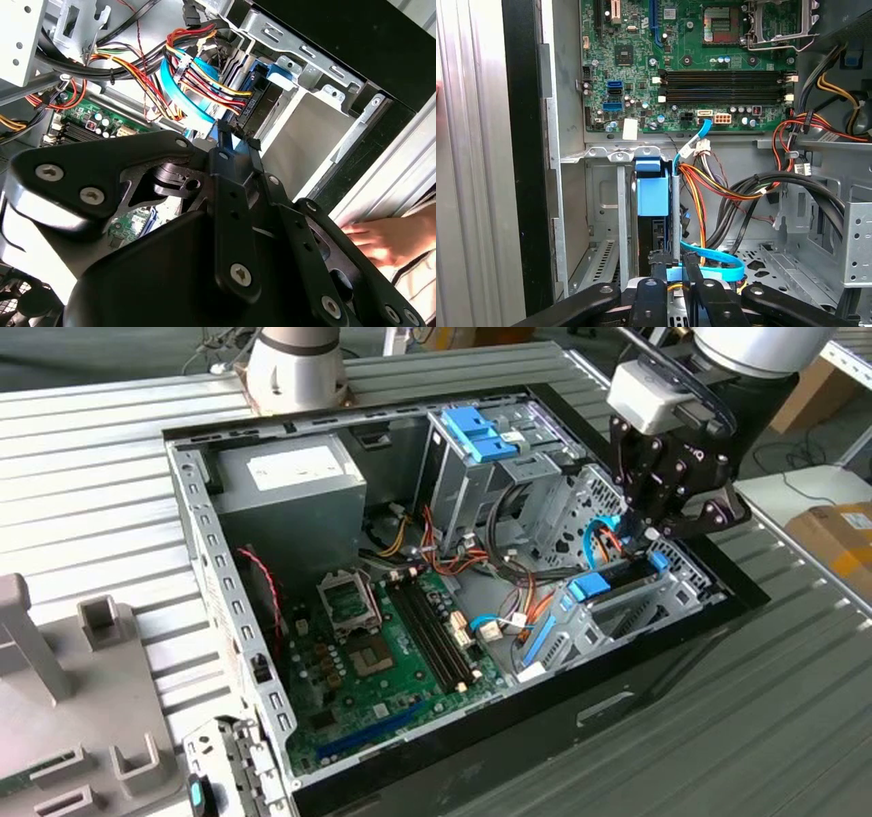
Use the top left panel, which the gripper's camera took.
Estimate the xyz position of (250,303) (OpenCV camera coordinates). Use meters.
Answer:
(0.008, 0.032, 0.060)

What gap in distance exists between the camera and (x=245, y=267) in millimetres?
68

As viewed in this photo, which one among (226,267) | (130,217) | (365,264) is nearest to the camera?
(226,267)

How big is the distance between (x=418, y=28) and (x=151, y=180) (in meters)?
0.161

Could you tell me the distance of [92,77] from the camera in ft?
0.807

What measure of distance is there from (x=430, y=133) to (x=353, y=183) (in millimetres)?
273

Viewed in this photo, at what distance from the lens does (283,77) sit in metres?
0.162

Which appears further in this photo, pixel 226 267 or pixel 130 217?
pixel 130 217

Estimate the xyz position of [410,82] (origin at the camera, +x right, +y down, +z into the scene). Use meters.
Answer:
(0.113, -0.047, 0.157)

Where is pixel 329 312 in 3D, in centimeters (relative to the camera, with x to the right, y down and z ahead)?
(2.7, 3.6, 6.5)

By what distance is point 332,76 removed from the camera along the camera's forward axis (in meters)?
0.159

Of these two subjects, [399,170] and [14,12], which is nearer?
[14,12]

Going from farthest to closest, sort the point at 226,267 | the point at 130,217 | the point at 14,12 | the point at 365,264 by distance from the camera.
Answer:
the point at 130,217, the point at 14,12, the point at 365,264, the point at 226,267

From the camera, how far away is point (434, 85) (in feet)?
0.519

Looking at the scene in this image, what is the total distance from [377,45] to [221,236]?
0.466 ft

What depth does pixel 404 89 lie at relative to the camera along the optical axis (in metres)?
0.159

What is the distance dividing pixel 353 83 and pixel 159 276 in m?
0.159

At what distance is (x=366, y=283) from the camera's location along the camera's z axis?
88mm

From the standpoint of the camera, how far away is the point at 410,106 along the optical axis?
163 millimetres

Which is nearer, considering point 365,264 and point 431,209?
point 365,264

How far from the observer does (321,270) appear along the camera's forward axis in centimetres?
7.8

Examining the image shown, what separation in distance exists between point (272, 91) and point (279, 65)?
1.7cm

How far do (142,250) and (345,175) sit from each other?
0.158m
